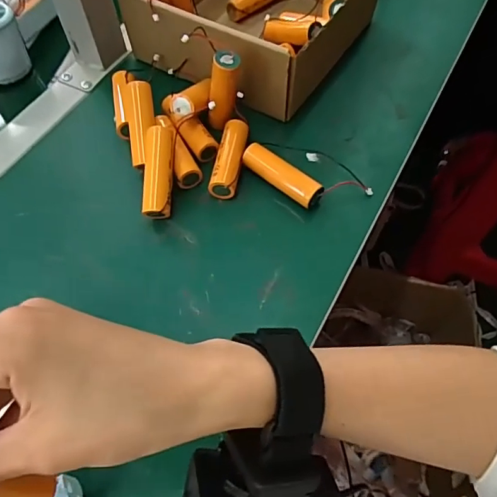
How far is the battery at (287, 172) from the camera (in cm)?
38.1
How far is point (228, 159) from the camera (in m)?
0.381
